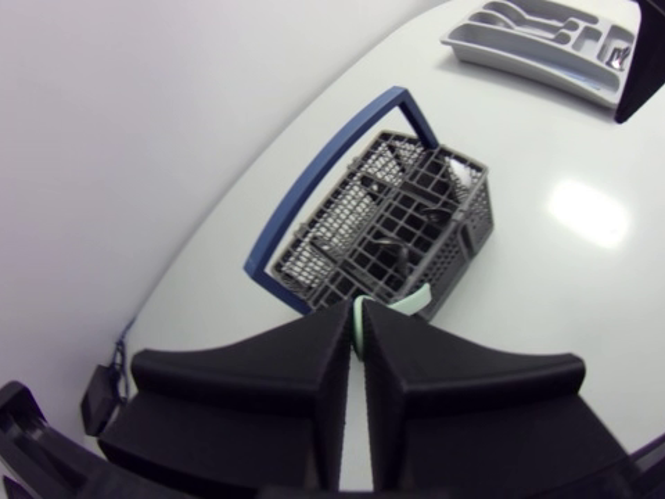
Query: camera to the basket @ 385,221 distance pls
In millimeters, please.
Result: approximately 305 millimeters
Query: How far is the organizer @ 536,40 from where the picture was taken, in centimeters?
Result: approximately 37.9 centimeters
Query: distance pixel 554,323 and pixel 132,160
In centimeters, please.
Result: approximately 75.3 centimeters
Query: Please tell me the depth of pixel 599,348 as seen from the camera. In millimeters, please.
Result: approximately 236 millimeters
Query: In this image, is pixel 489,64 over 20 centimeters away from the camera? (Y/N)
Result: Y
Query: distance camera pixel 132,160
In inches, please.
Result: approximately 21.0 inches
